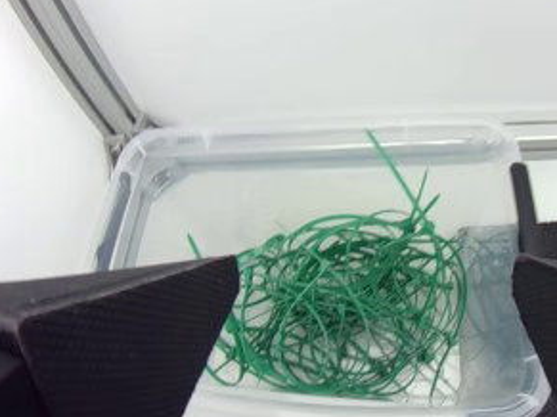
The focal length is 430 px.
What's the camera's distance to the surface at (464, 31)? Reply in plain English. The surface at (464, 31) lies at roughly 33.2 centimetres from the camera.
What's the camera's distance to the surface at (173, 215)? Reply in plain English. The surface at (173, 215) lies at roughly 36.9 centimetres from the camera.
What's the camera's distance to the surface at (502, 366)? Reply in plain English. The surface at (502, 366) lies at roughly 20.1 centimetres from the camera.
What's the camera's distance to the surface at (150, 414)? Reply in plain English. The surface at (150, 414) lies at roughly 8.6 centimetres from the camera.
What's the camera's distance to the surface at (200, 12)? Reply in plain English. The surface at (200, 12) lies at roughly 36.3 centimetres from the camera.
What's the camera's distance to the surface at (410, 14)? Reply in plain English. The surface at (410, 14) lies at roughly 32.8 centimetres from the camera.
